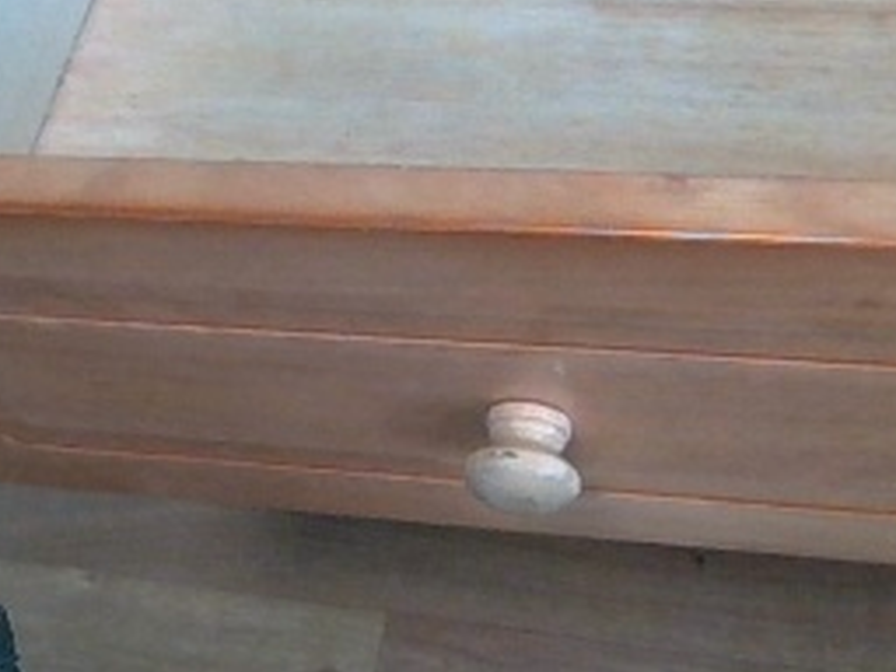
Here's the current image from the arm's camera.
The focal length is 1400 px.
(1) left or right: which way does the round knob at column 523, row 474 go to reach the drawer at column 817, row 26?
Solution: right
(2) Estimate the width of the round knob at column 523, row 474: is it below 2 in?
Solution: yes
(3) In the picture, does the path from the drawer at column 817, row 26 to the round knob at column 523, row 474 go down or up?
Solution: down
